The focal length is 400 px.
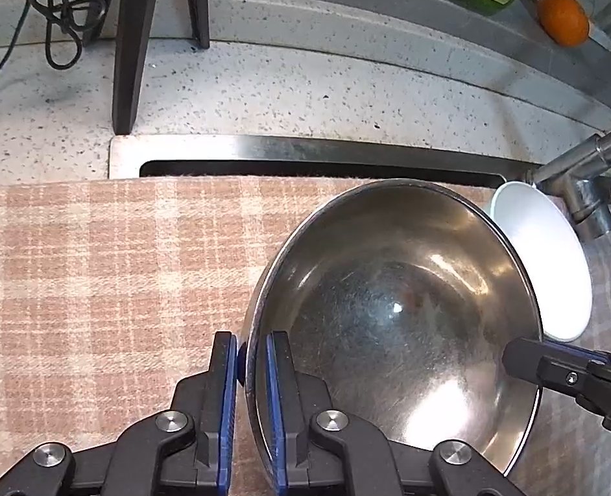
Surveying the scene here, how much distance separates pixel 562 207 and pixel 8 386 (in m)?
0.46

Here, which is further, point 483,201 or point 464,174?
point 464,174

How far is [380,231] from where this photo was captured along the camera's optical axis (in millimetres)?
168

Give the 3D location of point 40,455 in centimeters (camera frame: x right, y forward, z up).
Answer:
(-5.0, 5.8, -4.2)

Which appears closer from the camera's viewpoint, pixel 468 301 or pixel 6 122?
pixel 468 301

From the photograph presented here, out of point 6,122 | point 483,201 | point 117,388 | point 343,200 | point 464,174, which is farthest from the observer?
point 464,174

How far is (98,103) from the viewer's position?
0.778ft

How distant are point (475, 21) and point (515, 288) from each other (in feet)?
0.93

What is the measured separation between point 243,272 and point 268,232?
28 millimetres

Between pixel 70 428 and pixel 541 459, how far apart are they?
13.22 inches

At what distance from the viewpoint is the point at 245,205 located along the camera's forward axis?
220 millimetres

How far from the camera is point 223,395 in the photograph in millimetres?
87

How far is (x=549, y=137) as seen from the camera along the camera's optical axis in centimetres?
43.8

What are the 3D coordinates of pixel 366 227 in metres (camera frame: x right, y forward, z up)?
(0.025, 0.164, 0.008)

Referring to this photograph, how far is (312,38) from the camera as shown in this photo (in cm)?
30.5

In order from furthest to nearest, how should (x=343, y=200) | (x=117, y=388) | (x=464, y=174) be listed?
(x=464, y=174), (x=117, y=388), (x=343, y=200)

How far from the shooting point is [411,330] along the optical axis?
173mm

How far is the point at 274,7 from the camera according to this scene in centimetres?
26.6

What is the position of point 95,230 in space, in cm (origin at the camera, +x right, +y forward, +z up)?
(-10.8, 18.5, 0.9)

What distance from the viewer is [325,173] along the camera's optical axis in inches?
11.13

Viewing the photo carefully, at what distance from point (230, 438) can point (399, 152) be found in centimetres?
28.2

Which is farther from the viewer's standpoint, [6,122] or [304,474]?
[6,122]

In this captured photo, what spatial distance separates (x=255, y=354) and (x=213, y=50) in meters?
0.26
